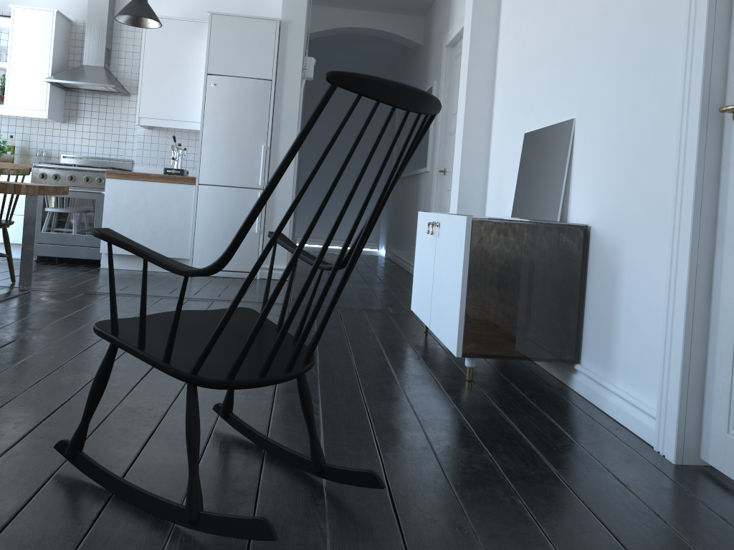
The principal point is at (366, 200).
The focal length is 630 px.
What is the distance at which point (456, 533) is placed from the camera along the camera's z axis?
147 centimetres

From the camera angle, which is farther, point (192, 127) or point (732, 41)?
point (192, 127)

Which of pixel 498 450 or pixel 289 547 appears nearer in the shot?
pixel 289 547

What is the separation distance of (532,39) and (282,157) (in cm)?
277

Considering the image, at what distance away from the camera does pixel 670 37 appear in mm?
2267

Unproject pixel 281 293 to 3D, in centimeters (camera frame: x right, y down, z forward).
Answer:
(-67, 74, 494)

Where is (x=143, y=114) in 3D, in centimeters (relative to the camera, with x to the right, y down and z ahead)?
(-210, -80, 592)

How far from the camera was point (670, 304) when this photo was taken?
2.10 meters

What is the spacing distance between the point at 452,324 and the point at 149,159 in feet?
14.5

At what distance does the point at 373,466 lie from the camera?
1.81 m

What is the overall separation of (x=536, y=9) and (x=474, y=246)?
160 inches

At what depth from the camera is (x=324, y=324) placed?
1583mm

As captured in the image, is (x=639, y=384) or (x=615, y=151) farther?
(x=615, y=151)

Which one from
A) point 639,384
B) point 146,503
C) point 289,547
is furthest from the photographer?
point 639,384

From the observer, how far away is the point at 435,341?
141 inches

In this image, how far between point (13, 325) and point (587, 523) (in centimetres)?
286

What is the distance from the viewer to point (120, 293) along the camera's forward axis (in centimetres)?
435

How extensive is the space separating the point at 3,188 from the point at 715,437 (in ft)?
11.7

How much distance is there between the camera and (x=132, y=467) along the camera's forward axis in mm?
1684

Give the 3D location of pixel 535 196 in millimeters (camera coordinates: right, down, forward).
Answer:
(901, -17, 3370)

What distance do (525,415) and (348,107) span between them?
8.67m

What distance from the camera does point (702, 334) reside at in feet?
6.60

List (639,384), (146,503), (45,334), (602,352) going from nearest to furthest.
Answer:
(146,503)
(639,384)
(602,352)
(45,334)
